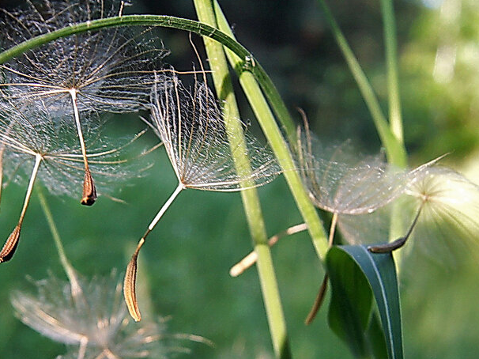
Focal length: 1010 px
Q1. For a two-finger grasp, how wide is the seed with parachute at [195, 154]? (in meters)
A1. 0.021

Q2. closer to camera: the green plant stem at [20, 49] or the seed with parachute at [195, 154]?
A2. green plant stem

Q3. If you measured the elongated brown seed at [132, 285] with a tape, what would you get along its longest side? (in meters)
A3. 0.012

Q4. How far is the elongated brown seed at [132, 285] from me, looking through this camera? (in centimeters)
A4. 15.7

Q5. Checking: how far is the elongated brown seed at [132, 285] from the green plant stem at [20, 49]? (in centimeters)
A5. 4.8

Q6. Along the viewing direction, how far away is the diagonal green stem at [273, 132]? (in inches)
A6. 6.1

